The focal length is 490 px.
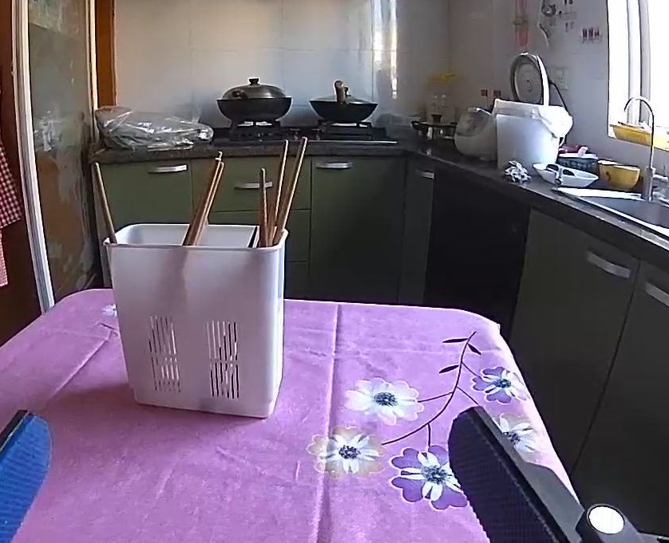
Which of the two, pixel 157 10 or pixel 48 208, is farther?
pixel 157 10

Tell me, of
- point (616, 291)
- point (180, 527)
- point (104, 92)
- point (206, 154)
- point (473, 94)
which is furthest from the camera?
point (473, 94)

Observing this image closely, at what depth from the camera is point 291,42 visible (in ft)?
7.388

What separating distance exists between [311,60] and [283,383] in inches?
85.29

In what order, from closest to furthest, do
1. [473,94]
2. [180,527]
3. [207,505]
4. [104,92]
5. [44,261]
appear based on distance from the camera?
[180,527], [207,505], [44,261], [104,92], [473,94]

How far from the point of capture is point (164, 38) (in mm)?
2101

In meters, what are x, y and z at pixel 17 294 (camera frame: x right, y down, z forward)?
(-0.953, 0.068, 1.271)

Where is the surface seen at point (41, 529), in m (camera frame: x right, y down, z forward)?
(-0.195, 0.182, 0.262)

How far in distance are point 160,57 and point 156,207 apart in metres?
0.850

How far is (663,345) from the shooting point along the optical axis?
73.5 cm

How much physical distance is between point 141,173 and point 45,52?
25.15 inches

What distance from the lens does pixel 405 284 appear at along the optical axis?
83.00 inches

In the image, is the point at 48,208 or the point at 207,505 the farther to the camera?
the point at 48,208

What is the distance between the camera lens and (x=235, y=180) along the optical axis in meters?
1.884

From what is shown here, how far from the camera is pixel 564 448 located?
1.023 meters

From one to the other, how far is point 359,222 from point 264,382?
1.682 meters

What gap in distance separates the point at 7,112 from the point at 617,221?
5.151 feet

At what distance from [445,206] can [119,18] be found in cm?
176.6

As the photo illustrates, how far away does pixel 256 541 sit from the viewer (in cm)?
28.7

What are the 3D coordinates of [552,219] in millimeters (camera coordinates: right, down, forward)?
(519, -121, 1077)

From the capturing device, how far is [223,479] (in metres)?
0.342

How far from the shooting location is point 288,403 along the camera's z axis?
445 millimetres

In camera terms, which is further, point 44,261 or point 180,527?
point 44,261
